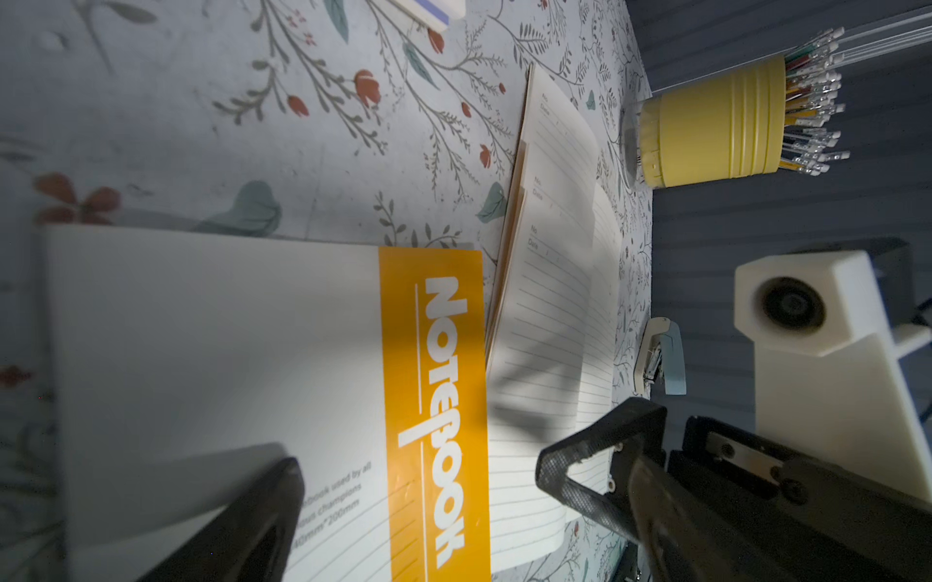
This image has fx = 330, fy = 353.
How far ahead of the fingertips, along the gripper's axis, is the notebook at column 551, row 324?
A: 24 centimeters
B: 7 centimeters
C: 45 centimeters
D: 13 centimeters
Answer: D
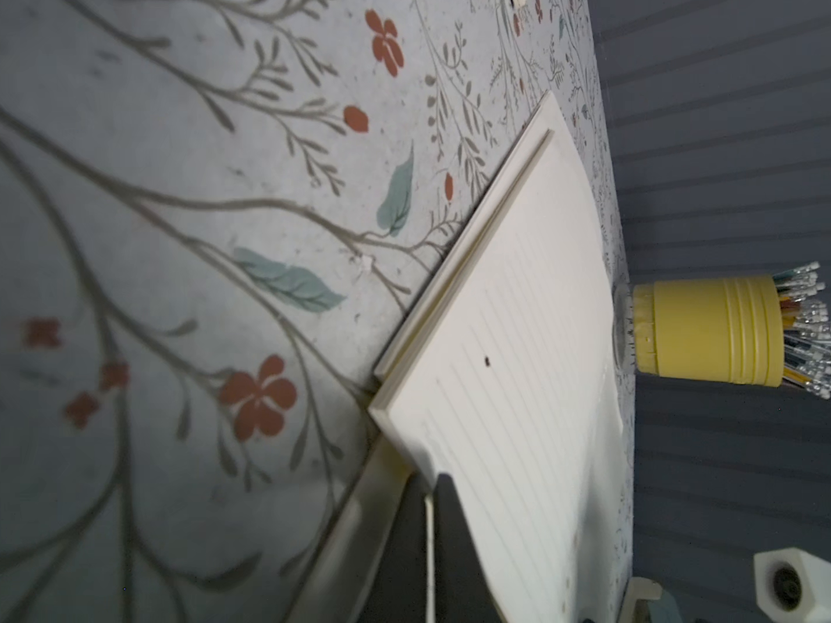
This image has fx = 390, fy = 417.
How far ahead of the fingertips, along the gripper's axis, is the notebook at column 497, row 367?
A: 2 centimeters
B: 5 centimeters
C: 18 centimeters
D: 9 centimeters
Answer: B
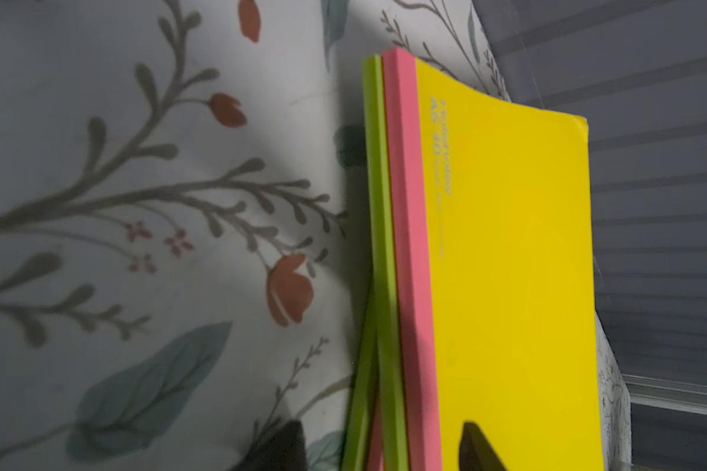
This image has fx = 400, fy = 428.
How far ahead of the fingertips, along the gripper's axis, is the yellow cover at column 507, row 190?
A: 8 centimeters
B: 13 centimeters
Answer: A
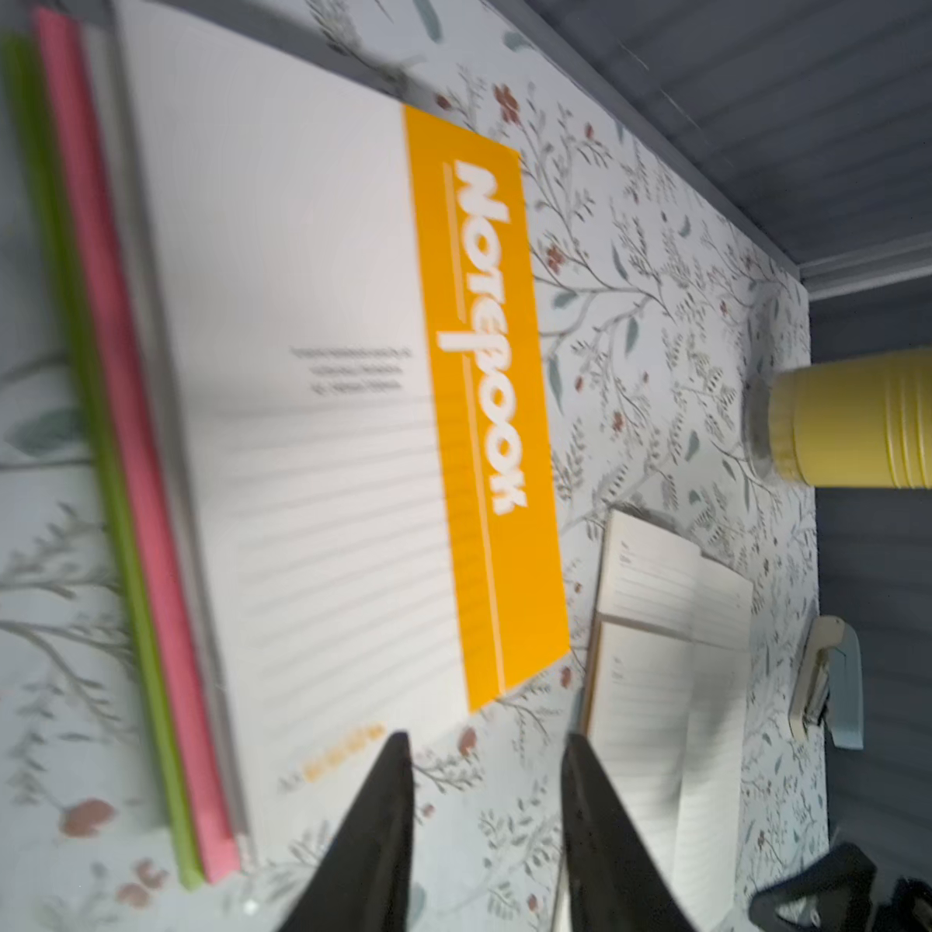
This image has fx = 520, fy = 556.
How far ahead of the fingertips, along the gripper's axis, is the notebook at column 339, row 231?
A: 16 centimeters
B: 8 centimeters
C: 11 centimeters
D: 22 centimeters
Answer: C
